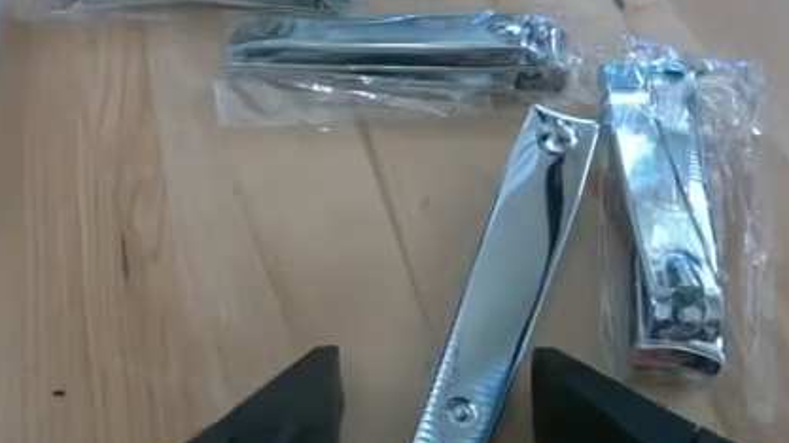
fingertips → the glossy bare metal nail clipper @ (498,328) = 13 millimeters
